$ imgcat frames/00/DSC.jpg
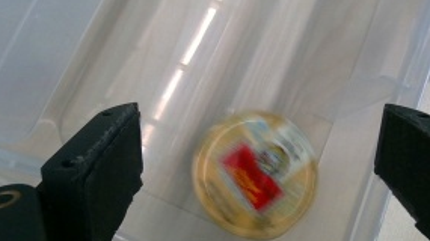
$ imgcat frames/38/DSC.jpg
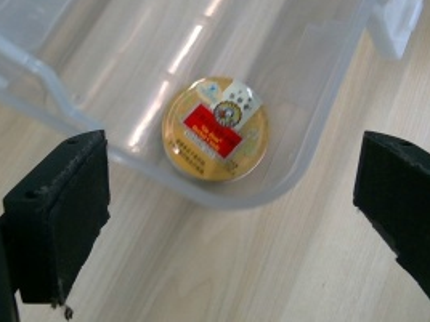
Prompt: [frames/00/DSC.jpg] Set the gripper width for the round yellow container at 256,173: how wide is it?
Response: Around 0.071 metres across.

